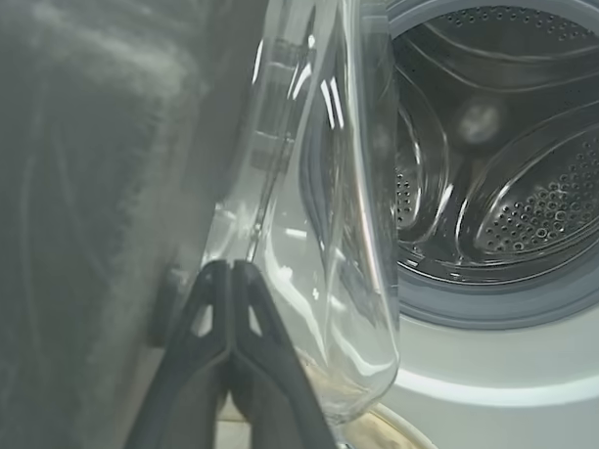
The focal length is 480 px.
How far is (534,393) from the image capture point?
0.504 m

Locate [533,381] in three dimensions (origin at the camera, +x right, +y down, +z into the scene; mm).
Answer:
(227, 155, 506)

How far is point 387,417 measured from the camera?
542 millimetres

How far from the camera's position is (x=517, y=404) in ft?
1.655

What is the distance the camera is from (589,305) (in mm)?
464

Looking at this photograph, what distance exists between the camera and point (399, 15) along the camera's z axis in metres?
0.427

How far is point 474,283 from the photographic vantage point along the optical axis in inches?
20.30

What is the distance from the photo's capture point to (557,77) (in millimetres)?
696

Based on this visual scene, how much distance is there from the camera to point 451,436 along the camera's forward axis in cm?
54.2

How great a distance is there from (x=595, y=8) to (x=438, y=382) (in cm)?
37.6

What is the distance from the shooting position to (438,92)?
0.780 m

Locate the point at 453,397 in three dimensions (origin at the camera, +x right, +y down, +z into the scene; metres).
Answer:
(0.157, 0.181, 0.528)

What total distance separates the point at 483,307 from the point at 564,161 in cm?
34.5

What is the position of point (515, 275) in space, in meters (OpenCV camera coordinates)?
(0.205, 0.050, 0.496)
